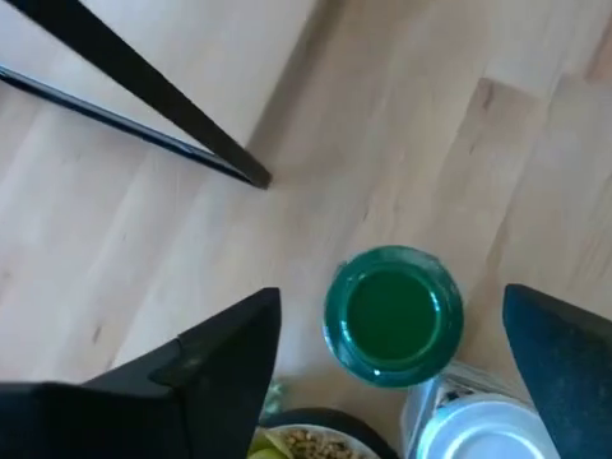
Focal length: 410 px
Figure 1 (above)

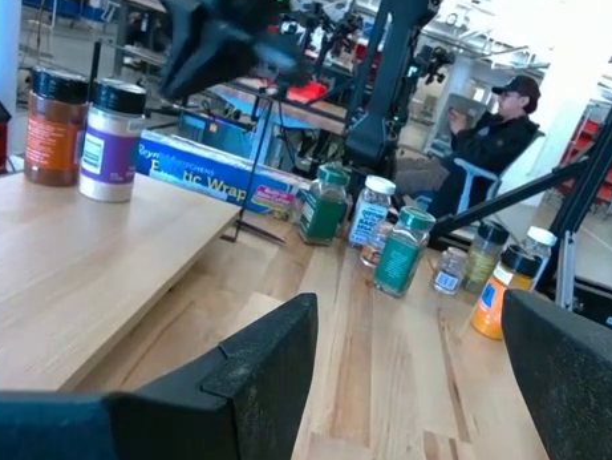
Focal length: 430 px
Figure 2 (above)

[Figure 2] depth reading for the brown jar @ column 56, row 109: 38.5 cm
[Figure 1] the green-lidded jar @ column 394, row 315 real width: 4.4 cm
